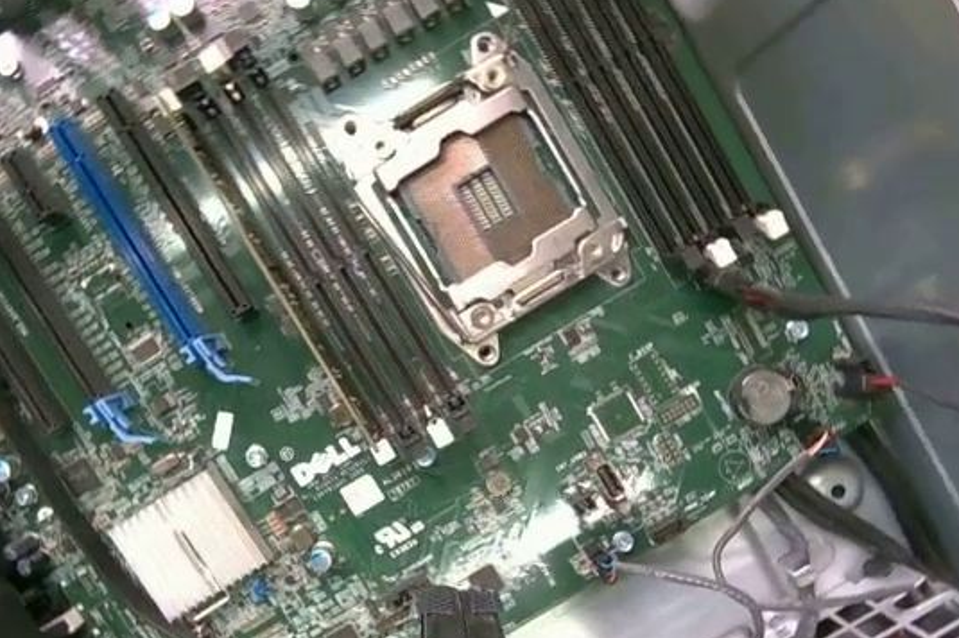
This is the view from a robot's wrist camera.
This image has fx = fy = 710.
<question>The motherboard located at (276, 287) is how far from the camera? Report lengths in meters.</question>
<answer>0.247 m from the camera.</answer>
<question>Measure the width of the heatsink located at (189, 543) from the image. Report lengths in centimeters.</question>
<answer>That'd be about 4.6 cm.</answer>
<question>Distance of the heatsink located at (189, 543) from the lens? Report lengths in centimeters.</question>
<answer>The depth is 25.8 cm.</answer>
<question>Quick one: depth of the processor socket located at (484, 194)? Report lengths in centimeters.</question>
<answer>The camera is 25.5 cm from the processor socket located at (484, 194).</answer>
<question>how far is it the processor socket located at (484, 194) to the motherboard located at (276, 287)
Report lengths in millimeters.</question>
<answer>That's roughly 82 mm.</answer>
